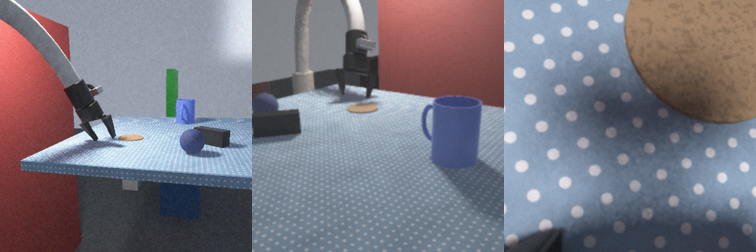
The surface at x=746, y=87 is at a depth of 0.174 metres.
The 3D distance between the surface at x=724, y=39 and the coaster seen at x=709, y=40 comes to 0.008 metres.
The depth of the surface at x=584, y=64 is 0.169 metres.
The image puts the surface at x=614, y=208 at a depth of 0.152 metres.
